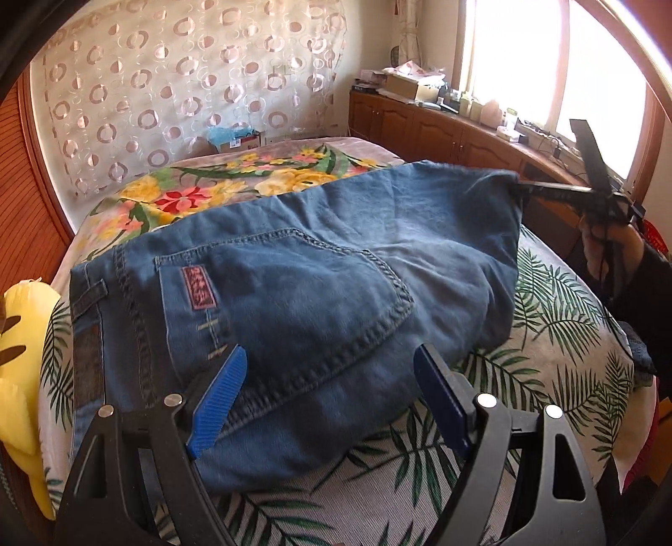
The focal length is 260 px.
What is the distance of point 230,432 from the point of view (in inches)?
4.36

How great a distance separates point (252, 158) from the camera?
107.7 cm

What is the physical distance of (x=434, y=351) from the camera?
0.097m

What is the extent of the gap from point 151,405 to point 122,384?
0.117 ft

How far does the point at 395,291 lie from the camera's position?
15.6cm

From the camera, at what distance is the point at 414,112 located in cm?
132.2

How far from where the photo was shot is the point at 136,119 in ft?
3.559

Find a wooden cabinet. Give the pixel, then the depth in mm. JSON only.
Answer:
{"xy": [441, 130], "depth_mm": 1231}

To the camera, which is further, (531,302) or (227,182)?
(227,182)

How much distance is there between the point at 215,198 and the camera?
33.06 inches

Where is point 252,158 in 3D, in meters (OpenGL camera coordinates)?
(-0.358, 0.573, -1.071)

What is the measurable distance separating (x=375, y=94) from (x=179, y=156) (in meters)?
1.503

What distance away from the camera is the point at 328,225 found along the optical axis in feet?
0.846

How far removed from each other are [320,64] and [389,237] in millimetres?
1962

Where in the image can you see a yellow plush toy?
[21, 336]

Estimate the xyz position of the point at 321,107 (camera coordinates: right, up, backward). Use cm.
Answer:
(-6.2, 136.6, -169.8)

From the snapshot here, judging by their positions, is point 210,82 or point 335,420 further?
point 210,82

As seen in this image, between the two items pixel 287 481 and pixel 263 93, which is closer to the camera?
pixel 287 481

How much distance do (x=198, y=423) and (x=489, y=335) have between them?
0.681 feet
